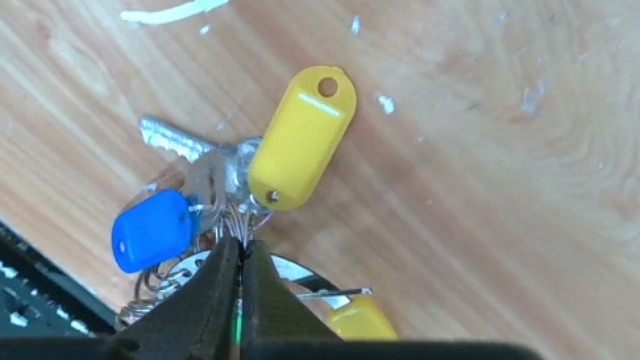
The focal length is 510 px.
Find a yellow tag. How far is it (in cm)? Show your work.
Position in the image: (308, 125)
Opposite edges: (267, 206), (337, 67)
Span in pixels = √((337 − 267)² + (206 − 67)²) = 156 px
Real span ≈ 4.9 cm
Distance from the camera = focal length × real span ÷ span in pixels = 510 × 4.9 ÷ 156 = 16.0 cm
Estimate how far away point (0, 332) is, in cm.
22.7
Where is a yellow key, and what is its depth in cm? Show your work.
Position in the image: (357, 321)
Opposite edges: (328, 318), (386, 318)
Span in pixels = 386 − 328 = 58 px
Real span ≈ 2.1 cm
Distance from the camera = focal length × real span ÷ span in pixels = 510 × 2.1 ÷ 58 = 18.5 cm
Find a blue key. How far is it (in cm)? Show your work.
Position in the image: (156, 228)
Opposite edges: (138, 204), (166, 259)
Span in pixels = √((166 − 138)² + (259 − 204)²) = 62 px
Real span ≈ 2.0 cm
Distance from the camera = focal length × real span ÷ span in pixels = 510 × 2.0 ÷ 62 = 16.5 cm
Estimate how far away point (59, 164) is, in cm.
18.5
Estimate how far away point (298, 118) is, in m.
0.155
